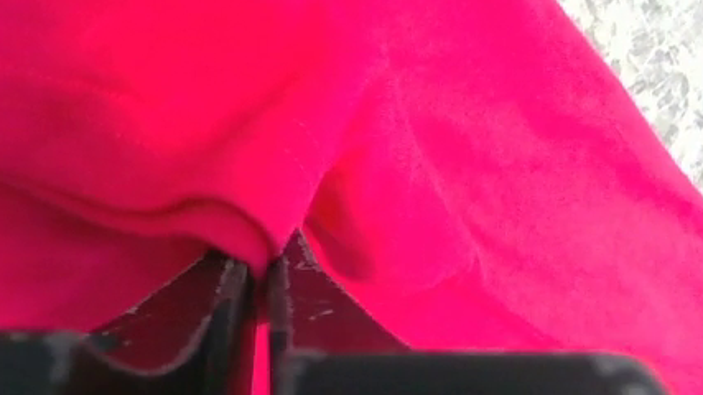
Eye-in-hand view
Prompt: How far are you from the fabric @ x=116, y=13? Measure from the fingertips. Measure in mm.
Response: About 57 mm

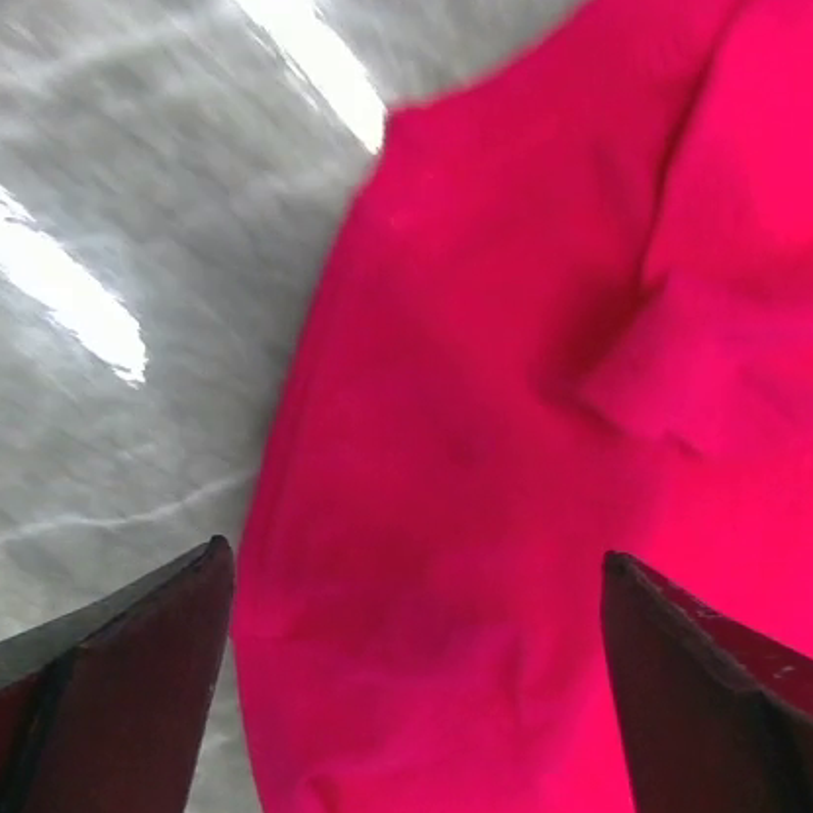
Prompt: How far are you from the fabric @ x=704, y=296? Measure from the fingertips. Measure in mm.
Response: About 117 mm

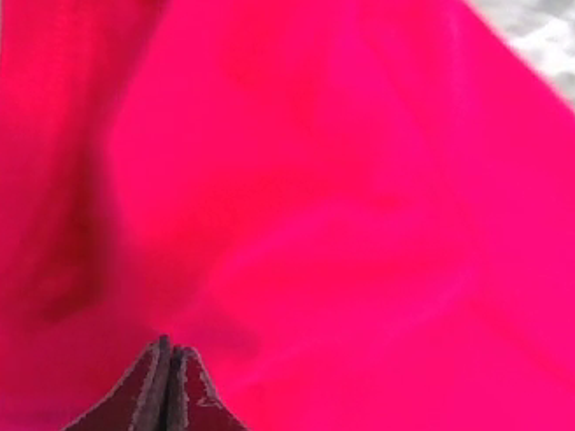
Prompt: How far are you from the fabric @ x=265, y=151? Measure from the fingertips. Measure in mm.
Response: About 95 mm

